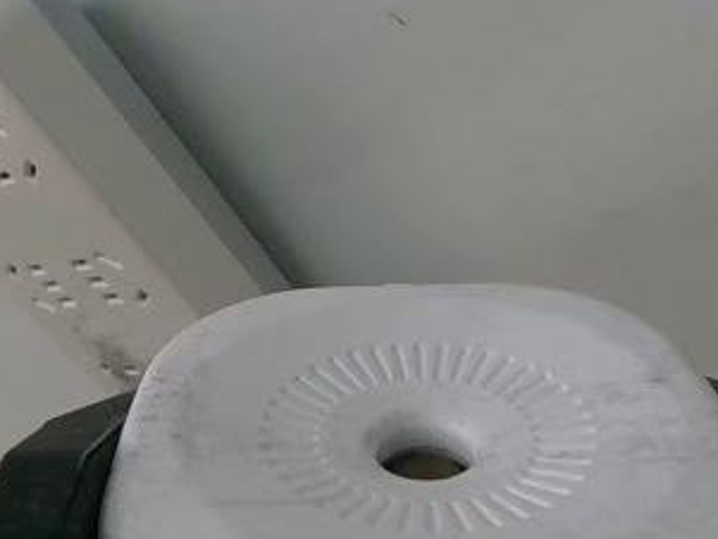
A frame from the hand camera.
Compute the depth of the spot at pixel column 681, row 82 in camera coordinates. 19.6 cm
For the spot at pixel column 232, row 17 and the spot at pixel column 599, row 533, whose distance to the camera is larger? the spot at pixel column 232, row 17
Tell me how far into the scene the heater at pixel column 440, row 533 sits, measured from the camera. 7.0 cm
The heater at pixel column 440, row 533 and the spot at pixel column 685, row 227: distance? 16.6 cm
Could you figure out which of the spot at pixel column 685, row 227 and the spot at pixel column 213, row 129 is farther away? the spot at pixel column 213, row 129
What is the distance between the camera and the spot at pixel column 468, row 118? 22.6 cm
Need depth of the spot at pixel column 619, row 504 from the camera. 7.2 cm
